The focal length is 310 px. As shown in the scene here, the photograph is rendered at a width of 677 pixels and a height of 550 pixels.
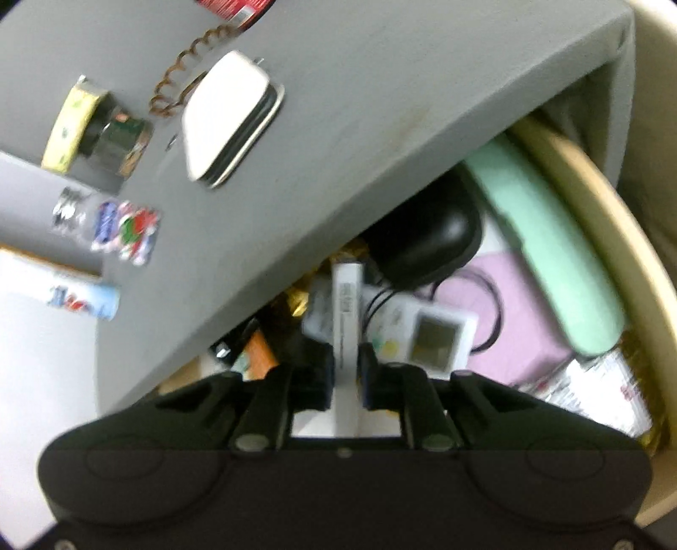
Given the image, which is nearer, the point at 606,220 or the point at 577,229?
the point at 606,220

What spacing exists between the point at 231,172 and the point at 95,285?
0.715ft

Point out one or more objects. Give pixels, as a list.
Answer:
- flat white box [348,322]

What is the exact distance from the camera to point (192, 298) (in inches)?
6.03

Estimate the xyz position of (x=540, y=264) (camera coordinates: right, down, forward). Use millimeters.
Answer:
(113, -10, 155)

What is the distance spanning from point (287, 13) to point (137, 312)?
264 millimetres

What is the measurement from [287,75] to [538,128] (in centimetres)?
13.8

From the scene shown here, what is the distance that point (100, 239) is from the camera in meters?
0.187

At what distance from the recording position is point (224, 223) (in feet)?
0.481

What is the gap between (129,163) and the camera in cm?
39.4

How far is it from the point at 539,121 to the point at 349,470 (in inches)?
6.83

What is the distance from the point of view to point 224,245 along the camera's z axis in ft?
0.467

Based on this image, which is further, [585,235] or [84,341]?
[84,341]

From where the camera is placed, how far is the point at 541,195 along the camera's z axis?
159 millimetres

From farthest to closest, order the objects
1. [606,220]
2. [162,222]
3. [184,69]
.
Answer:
[184,69] → [162,222] → [606,220]

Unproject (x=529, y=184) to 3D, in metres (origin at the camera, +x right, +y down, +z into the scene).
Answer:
(0.115, -0.060, 0.164)

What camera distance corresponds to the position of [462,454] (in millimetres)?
52

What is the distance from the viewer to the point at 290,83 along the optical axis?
140 mm
